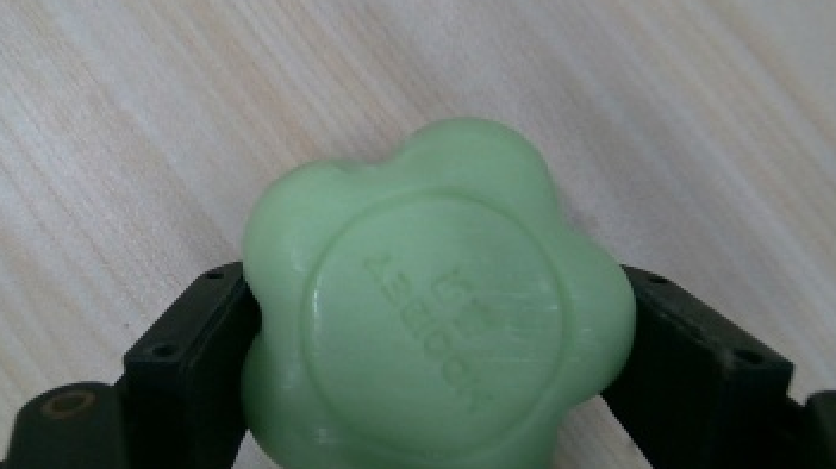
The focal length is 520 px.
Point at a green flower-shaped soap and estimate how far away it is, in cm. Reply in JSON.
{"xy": [448, 308], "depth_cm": 7.0}
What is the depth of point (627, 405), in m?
0.086
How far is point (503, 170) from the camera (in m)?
0.074
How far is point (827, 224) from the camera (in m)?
0.118
